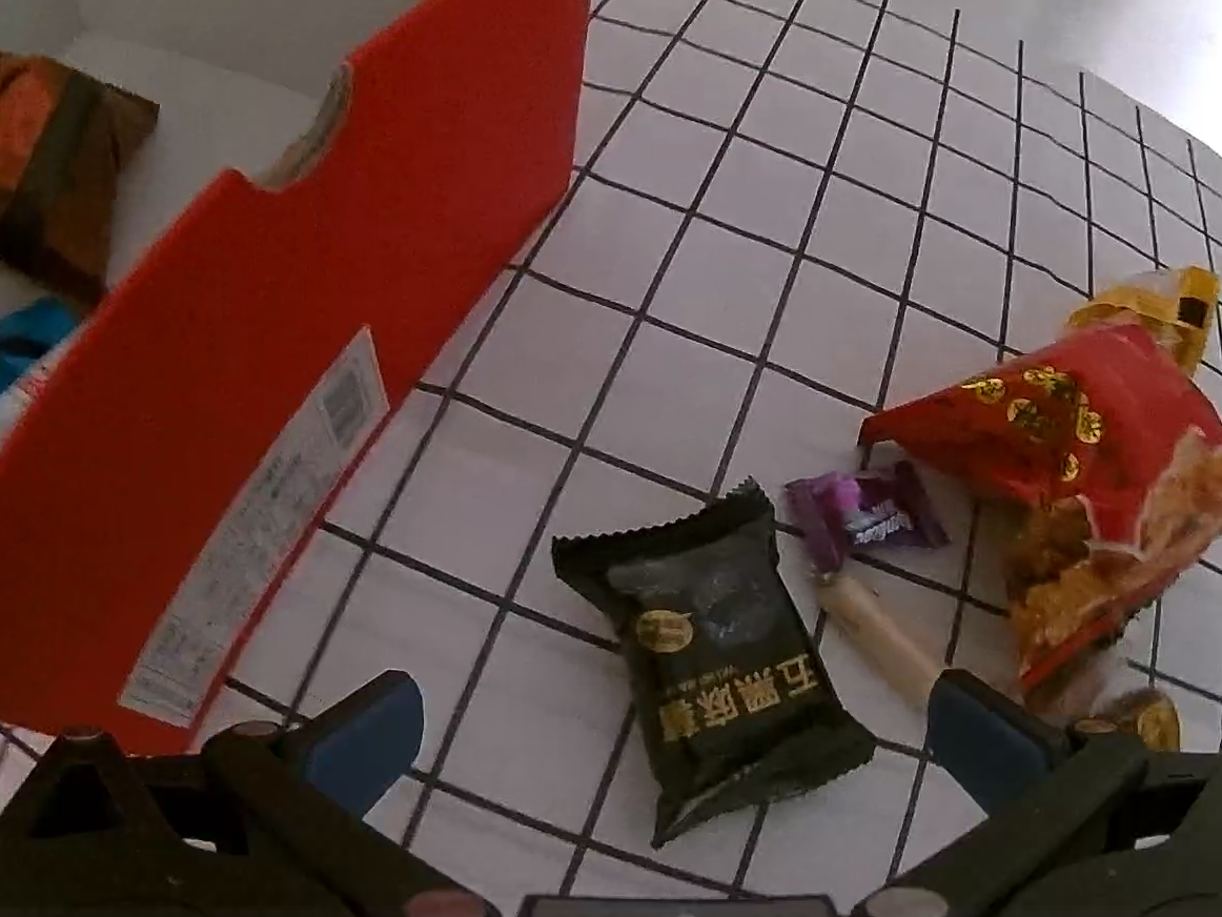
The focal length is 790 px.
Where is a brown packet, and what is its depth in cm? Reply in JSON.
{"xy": [75, 118], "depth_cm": 16.6}
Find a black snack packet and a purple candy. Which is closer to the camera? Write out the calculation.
Black snack packet: at (740, 716), depth ≈ 15.8 cm
Purple candy: at (840, 512), depth ≈ 19.7 cm
Compare the depths: 15.8 < 19.7
Closer: black snack packet
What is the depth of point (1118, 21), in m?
0.77
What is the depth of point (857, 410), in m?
0.22
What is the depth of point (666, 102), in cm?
26.2
